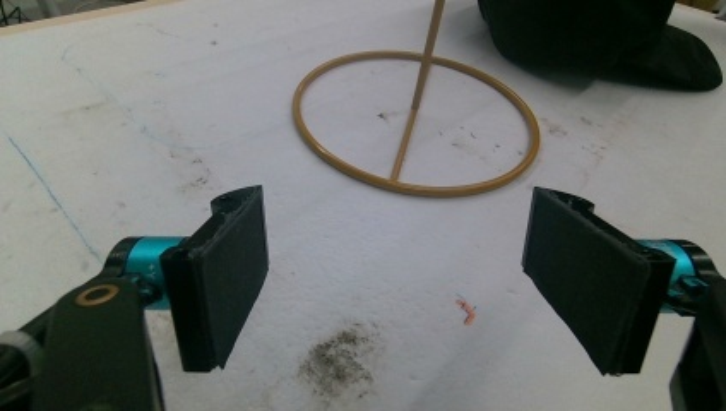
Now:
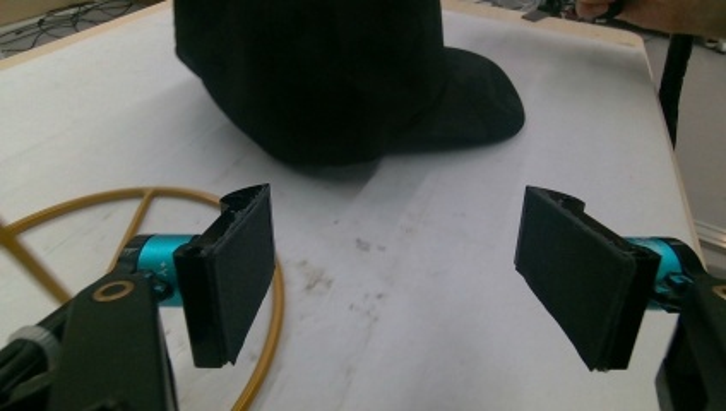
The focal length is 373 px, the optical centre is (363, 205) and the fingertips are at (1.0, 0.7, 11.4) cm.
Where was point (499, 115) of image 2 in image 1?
[701, 70]
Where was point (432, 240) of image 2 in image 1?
[640, 131]
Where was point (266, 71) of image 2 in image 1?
out of view
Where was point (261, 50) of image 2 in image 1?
out of view
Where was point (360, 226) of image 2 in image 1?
[582, 111]
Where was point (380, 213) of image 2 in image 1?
[597, 108]
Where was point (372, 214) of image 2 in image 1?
[591, 107]
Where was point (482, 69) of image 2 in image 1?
[687, 37]
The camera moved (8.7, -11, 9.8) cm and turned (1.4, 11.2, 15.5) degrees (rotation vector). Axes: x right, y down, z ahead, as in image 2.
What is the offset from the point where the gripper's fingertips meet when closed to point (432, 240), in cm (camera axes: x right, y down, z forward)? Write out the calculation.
Match in image 1: (640, 131)
Lens distortion: small
Corrected for the turn = (640, 131) rotated by (-1.4, -11.2, -15.5) degrees = (515, 93)
Parallax in y = 93 - 240 = -147 px
Pixels from centre = 93 - 205 = -112 px
Depth = (focal length * move down - pixels from centre * move ahead) / parallax = (373 * (-11) - (-112) * 9.8) / (-147) = (-4103 - (-1097.6)) / (-147) = -3005.4 / (-147) = 20.4 cm
Right of the camera = (x - centre x) * depth / focal length = (432 - 363) * 20.4 / 373 = 3.8 cm
Down from the camera = (y - centre y) * depth / focal length = (240 - 205) * 20.4 / 373 = 1.9 cm
From the fingertips = (right, down, depth) - fingertips = (3.8, 1.9, 20.4) - (1.0, 0.7, 11.4) = (2.8, 1.2, 9.0) cm
Would the fingertips close on that exact spot? no
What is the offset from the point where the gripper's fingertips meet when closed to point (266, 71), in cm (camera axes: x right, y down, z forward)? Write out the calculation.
Match in image 1: out of view, so can't triangulate
Depth by eye: about 19.0 cm
Right of the camera = (x - centre x) * depth / focal length = (266 - 363) * 19.0 / 373 = -4.9 cm
Down from the camera = (y - centre y) * depth / focal length = (71 - 205) * 19.0 / 373 = -6.8 cm
From the fingertips = (right, down, depth) - fingertips = (-4.9, -6.8, 19.0) - (1.0, 0.7, 11.4) = (-5.9, -7.5, 7.6) cm
Would the fingertips close on that exact spot? no
